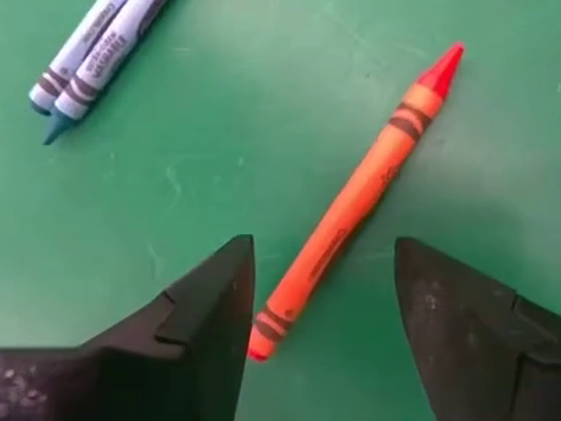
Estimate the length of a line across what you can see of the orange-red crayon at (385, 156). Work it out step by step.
Physical span: about 9.5 cm
Edge pixels: (251, 357), (460, 44)
Span in the image = sqrt((460 - 251)^2 + (357 - 44)^2) = 376 px
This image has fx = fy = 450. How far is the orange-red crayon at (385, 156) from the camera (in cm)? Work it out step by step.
Distance from the camera = focal length * physical span / span in the image = 450 * 9.5 / 376 = 11.4 cm
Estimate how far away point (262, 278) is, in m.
0.121
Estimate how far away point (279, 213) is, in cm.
12.2
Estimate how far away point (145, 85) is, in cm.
13.6
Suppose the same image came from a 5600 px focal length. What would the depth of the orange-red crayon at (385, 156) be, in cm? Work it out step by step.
Distance from the camera = focal length * physical span / span in the image = 5600 * 9.5 / 376 = 141.5 cm
